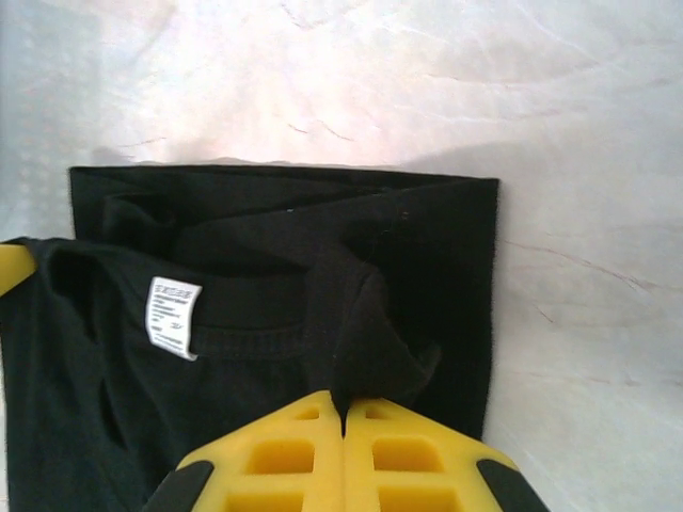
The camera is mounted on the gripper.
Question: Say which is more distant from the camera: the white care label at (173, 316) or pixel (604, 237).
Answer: the white care label at (173, 316)

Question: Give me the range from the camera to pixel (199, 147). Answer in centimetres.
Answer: ~20 centimeters

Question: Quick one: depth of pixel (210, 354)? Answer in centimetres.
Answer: ~15 centimeters

